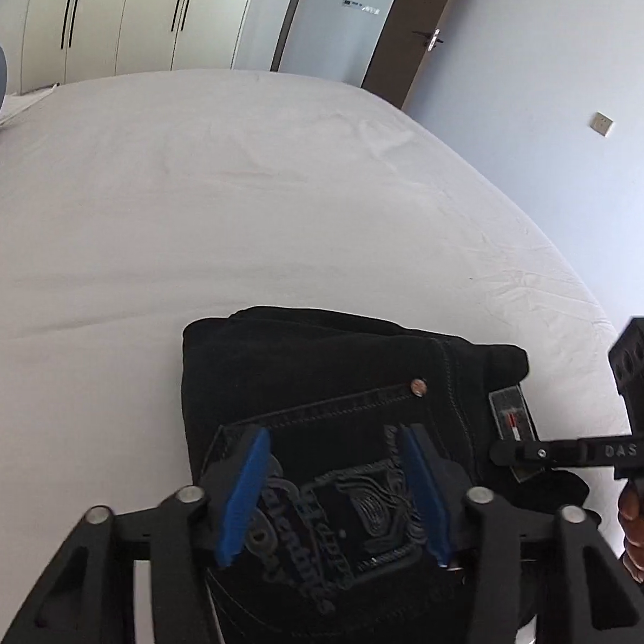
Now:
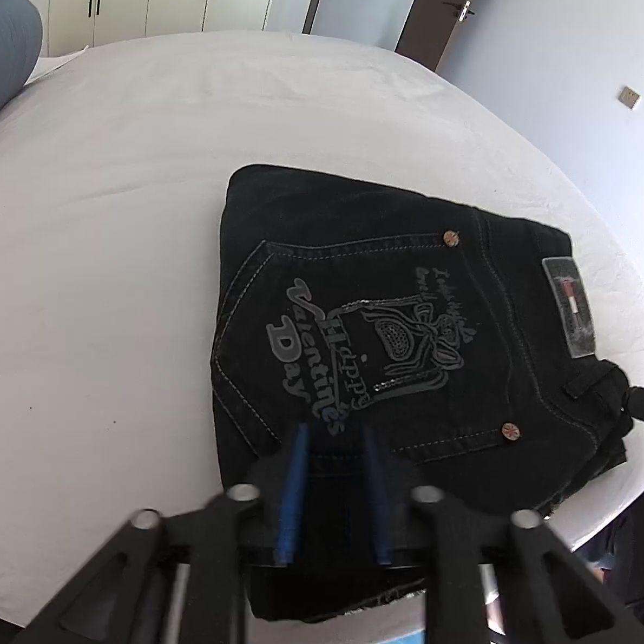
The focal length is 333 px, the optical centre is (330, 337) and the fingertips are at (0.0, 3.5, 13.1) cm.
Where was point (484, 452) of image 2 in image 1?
[450, 600]
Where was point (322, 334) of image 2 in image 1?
[297, 512]
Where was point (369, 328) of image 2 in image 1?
[344, 499]
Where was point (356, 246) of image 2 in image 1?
[324, 407]
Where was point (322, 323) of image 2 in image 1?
[297, 500]
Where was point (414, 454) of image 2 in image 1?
[393, 620]
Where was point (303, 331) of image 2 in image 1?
[276, 516]
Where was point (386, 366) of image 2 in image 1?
[365, 541]
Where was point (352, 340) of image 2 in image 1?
[329, 515]
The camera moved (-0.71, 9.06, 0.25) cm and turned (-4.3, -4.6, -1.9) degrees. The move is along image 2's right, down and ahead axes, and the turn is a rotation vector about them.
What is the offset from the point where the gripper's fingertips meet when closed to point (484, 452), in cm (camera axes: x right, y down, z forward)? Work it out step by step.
Match in image 1: (450, 600)
Lens distortion: too large to triangulate
Estimated depth ~ 14.6 cm
Right of the camera ~ 7.6 cm
Down from the camera ~ 5.7 cm
Offset = (right, down, depth) - fingertips = (7.6, 5.7, 14.6) - (0.0, 3.5, 13.1) = (7.6, 2.2, 1.5) cm
Between the fingers? no
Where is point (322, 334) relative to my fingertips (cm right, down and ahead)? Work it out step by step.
Match in image 1: (297, 512)
Lens distortion: too large to triangulate
Estimated depth ~ 16.1 cm
Right of the camera = (x - centre x) * depth / focal length = (322 - 330) * 16.1 / 333 = -0.4 cm
Down from the camera = (y - centre y) * depth / focal length = (334 - 337) * 16.1 / 333 = -0.1 cm
Offset = (right, down, depth) - fingertips = (-0.4, -0.1, 16.1) - (0.0, 3.5, 13.1) = (-0.4, -3.6, 3.0) cm
Between the fingers? no
